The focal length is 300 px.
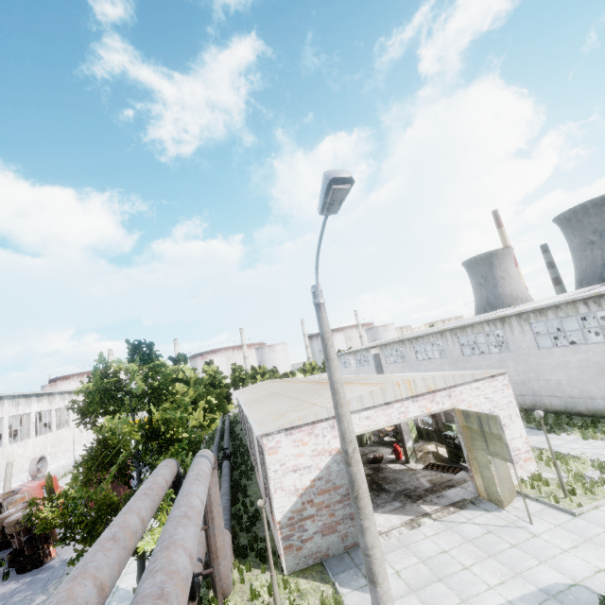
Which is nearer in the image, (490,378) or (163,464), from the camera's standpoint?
(163,464)

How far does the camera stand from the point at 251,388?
47406 mm

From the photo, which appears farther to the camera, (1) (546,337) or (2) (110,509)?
(1) (546,337)

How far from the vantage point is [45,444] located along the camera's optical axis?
110 ft

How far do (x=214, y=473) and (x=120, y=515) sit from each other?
466cm

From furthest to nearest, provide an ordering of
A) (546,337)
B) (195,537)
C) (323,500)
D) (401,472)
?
(546,337) > (401,472) > (323,500) > (195,537)

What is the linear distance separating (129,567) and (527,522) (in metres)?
16.8

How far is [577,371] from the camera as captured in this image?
69.4 feet

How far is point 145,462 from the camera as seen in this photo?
32.9ft

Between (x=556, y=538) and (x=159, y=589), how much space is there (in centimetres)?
1334

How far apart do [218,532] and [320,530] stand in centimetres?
450

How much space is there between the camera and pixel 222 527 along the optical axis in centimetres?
941

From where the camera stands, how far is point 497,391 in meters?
15.1

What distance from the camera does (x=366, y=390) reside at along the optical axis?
44.6 feet

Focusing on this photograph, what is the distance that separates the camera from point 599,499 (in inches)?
466

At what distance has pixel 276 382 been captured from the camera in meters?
41.4

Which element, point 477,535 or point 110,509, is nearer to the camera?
point 110,509

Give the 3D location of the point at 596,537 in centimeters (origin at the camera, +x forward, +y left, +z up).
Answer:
(993, -967, -771)

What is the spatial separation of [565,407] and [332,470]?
20.6m

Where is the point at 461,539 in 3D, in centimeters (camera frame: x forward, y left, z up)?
(1115, -587, -873)

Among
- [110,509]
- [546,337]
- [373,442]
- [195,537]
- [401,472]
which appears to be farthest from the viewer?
[546,337]

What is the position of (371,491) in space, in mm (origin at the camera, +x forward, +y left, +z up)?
(16219, -3675, -10111)

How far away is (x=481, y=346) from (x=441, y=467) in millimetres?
37872
